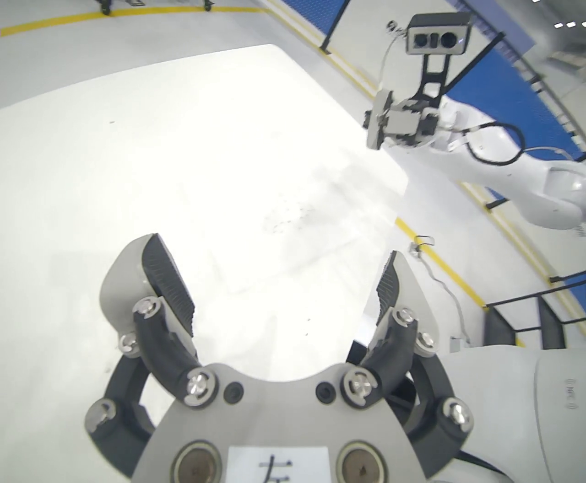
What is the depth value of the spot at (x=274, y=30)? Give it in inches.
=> around 87.5 inches
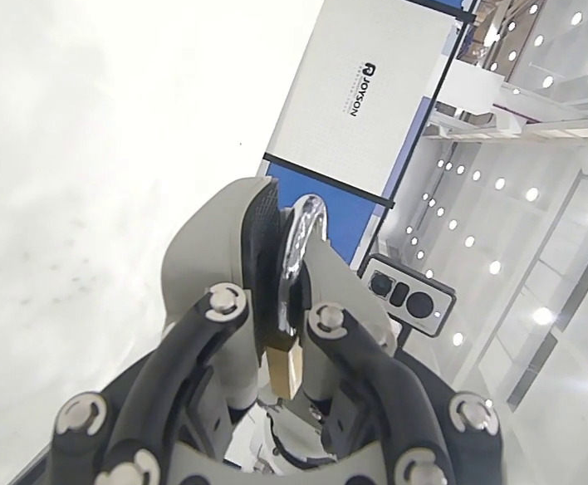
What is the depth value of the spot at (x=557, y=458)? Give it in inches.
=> around 191.2 inches
